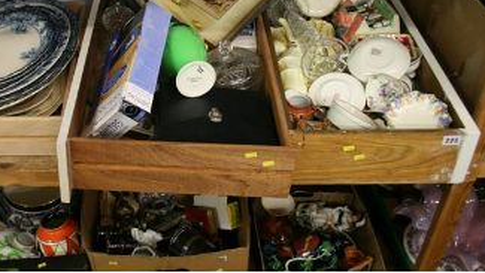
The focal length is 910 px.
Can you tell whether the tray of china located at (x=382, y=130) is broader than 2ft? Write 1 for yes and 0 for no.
0

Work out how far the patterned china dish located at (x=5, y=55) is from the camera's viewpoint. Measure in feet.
approx. 5.4ft

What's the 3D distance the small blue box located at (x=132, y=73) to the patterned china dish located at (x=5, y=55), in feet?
approx. 1.0ft

